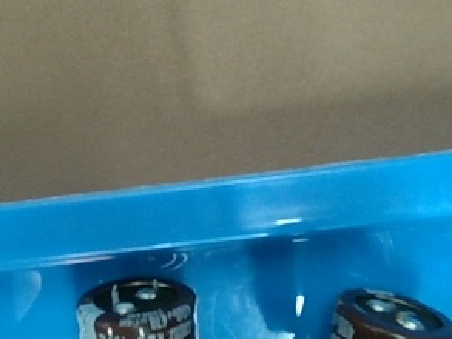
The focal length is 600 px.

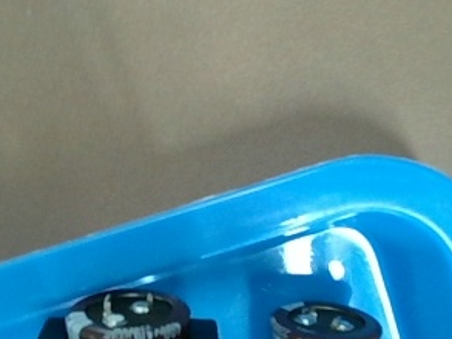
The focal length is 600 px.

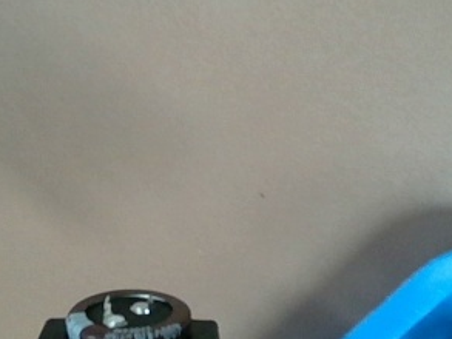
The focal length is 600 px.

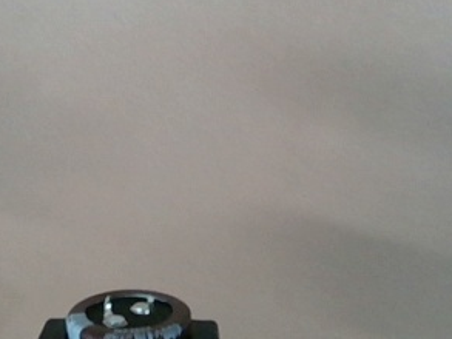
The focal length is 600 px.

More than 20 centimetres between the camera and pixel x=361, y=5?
yes
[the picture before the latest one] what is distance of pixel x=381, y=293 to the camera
27.5 centimetres
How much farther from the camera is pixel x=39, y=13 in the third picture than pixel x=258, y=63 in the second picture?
8.9 centimetres
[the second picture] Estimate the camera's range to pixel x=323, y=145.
18.1 centimetres
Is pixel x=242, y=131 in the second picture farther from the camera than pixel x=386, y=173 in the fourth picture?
no
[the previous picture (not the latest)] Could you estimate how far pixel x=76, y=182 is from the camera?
27.9 centimetres
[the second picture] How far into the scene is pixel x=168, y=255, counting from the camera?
14.9 centimetres
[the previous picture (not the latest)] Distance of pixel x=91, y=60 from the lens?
26.7 centimetres
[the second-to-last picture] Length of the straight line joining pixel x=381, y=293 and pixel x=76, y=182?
14.8 centimetres
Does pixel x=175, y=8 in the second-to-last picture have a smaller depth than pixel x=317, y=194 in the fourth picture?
yes
